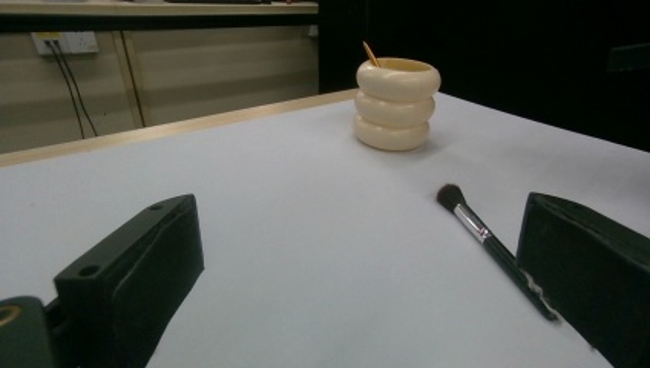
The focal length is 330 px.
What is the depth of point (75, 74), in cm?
120.2
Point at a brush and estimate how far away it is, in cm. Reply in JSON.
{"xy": [449, 197], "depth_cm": 31.7}
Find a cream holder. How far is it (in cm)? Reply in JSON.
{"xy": [397, 85], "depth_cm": 37.8}
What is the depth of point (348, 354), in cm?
19.0
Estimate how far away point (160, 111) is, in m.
1.468
